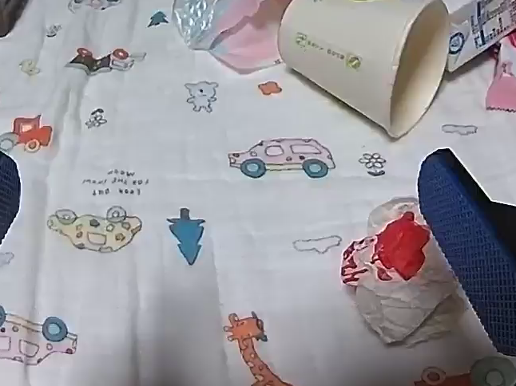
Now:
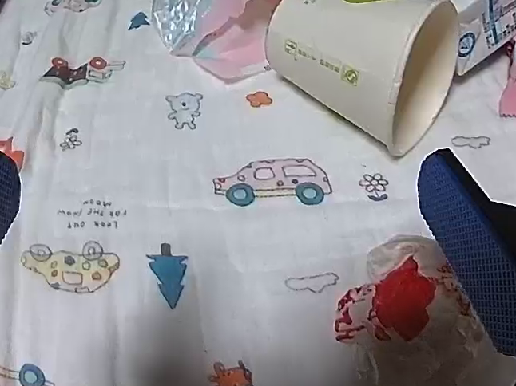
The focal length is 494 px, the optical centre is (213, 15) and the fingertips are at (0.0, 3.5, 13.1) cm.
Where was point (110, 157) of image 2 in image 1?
[132, 135]
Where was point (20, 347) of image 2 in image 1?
[44, 302]
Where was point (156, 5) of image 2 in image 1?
[177, 3]
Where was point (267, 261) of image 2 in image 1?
[276, 226]
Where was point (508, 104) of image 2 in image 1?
[494, 99]
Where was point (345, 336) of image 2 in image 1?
[351, 278]
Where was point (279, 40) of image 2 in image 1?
[291, 33]
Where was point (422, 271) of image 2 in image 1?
[418, 221]
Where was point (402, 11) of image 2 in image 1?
[399, 8]
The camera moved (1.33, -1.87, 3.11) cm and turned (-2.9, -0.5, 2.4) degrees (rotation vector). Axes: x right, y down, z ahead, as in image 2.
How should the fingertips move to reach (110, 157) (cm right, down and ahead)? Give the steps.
Same point in image 1: (132, 135)
Lens distortion: too large to triangulate
Depth by eye: about 25.2 cm
Right of the camera: about -5.5 cm
Down from the camera: about 7.6 cm
Offset = (right, down, depth) - fingertips = (-5.5, 7.6, 25.2) - (0.0, 3.5, 13.1) = (-5.5, 4.1, 12.1) cm
Would closing now pinch that exact spot? no
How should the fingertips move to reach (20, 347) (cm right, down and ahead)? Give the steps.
Same point in image 1: (44, 302)
Lens distortion: too large to triangulate
Depth by eye: about 16.8 cm
Right of the camera: about -8.5 cm
Down from the camera: about 14.6 cm
Offset = (right, down, depth) - fingertips = (-8.5, 14.6, 16.8) - (0.0, 3.5, 13.1) = (-8.5, 11.1, 3.7) cm
Would closing now pinch that exact spot? no
